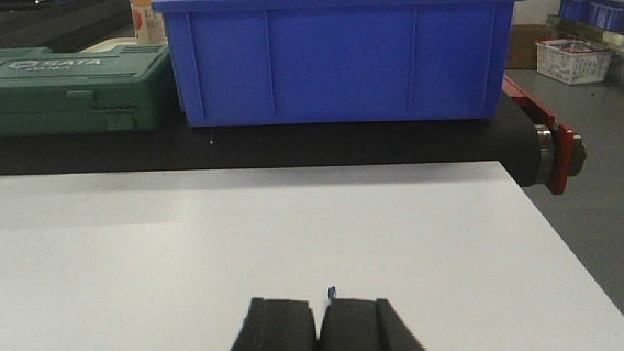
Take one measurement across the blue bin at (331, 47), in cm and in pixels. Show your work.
Real size ≈ 43.9 cm
Edge pixels: (172, 52), (507, 42)
Size in the image = √((507 − 172)² + (52 − 42)²) = 335 px
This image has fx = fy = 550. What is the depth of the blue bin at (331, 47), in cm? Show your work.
Depth = focal length × real size / size in the image = 550 × 43.9 / 335 = 72.1 cm
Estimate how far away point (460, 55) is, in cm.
71.9
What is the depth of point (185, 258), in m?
0.543
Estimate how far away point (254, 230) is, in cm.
59.0
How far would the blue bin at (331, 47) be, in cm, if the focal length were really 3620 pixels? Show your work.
Depth = focal length × real size / size in the image = 3620 × 43.9 / 335 = 474.4 cm
